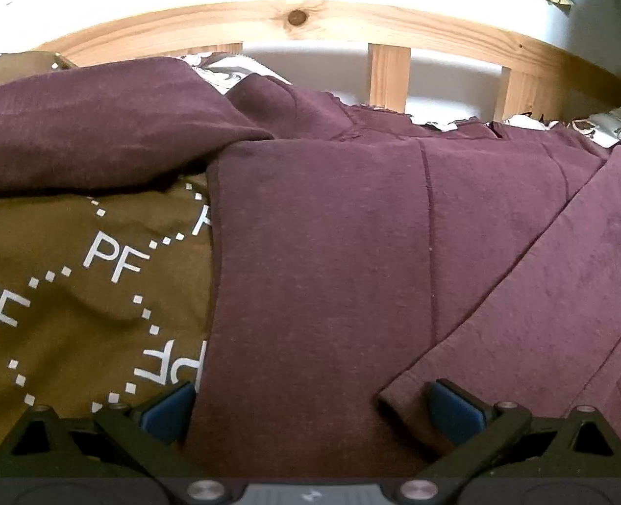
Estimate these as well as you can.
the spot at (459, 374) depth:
144 mm
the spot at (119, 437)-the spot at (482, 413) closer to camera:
The spot at (119, 437)
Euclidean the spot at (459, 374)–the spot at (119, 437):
134 mm
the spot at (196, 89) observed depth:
239 mm
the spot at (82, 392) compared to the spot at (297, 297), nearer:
The spot at (82, 392)
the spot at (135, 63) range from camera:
222 mm
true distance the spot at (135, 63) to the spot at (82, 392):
225 mm
